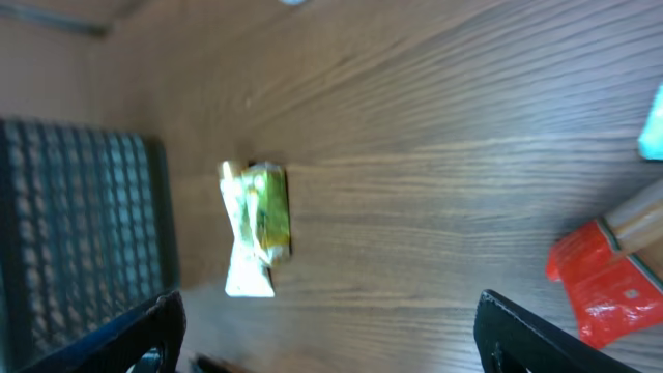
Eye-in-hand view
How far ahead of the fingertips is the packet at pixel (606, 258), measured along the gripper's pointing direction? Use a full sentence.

The packet at pixel (606, 258) lies ahead of the gripper tips, along the gripper axis, by 11.5 centimeters.

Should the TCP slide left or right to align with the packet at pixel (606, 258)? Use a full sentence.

Measured against the claw, the packet at pixel (606, 258) lies right.

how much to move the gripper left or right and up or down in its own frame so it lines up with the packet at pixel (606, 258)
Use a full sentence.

Aligning the claw with the packet at pixel (606, 258) in the gripper's own frame takes 18.9 centimeters to the right and 6.8 centimeters down.

